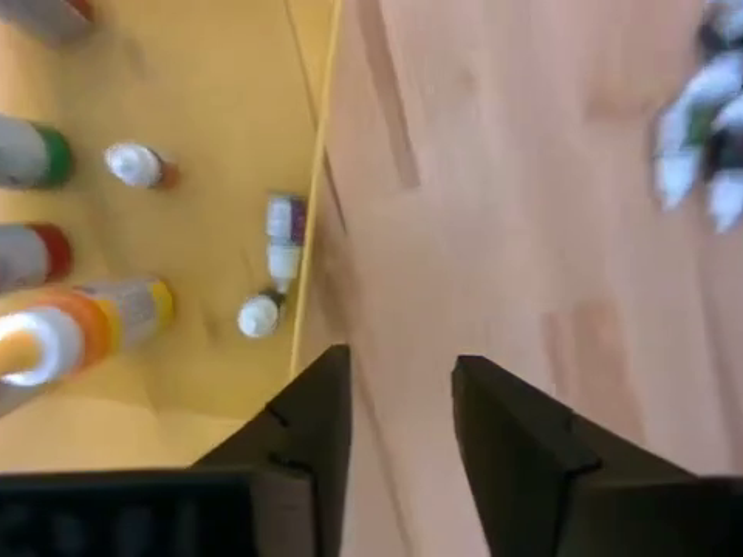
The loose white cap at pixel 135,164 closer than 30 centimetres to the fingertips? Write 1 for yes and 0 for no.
1
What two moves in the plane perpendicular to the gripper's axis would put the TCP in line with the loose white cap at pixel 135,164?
11.1 centimetres left, 2.9 centimetres up
